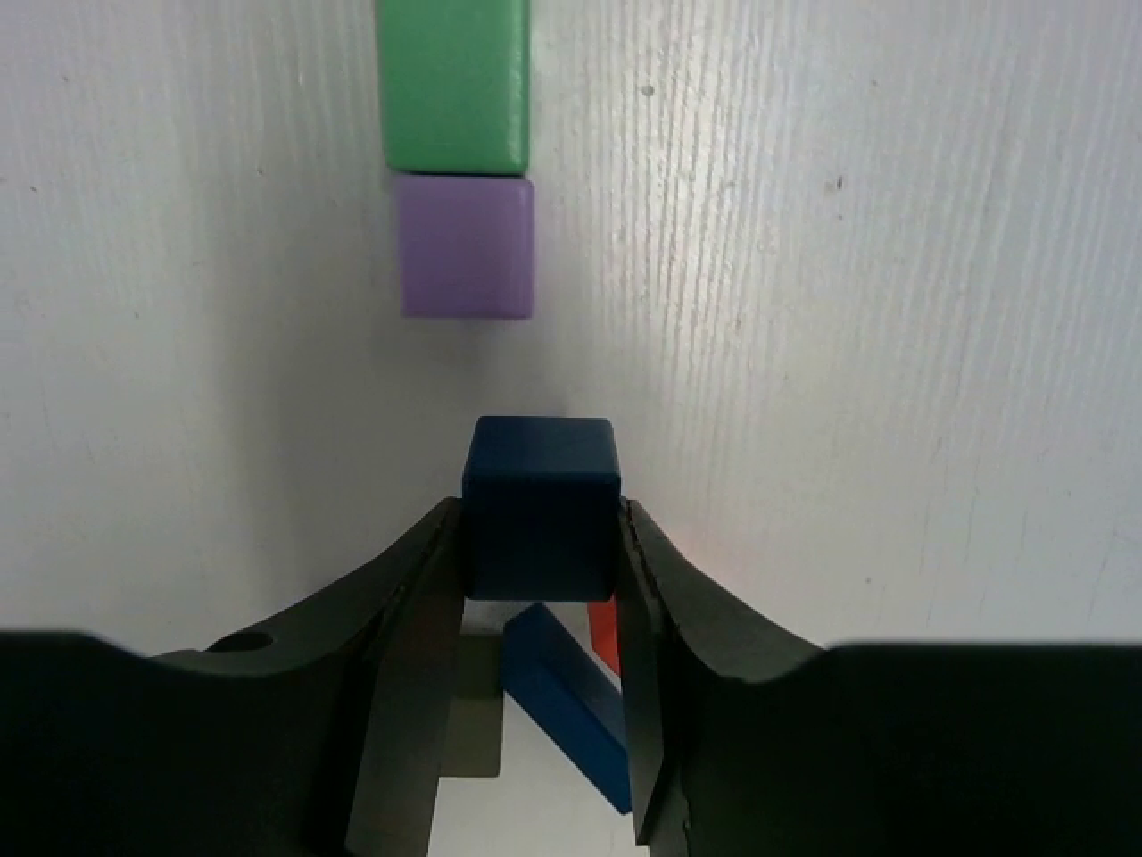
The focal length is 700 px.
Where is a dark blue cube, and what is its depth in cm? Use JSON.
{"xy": [541, 474], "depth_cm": 12.8}
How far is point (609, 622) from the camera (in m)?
0.187
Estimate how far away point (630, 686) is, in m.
0.111
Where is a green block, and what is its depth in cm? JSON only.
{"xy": [454, 54], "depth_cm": 13.8}
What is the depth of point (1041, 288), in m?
0.189
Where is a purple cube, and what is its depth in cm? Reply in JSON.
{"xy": [466, 231], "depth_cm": 14.8}
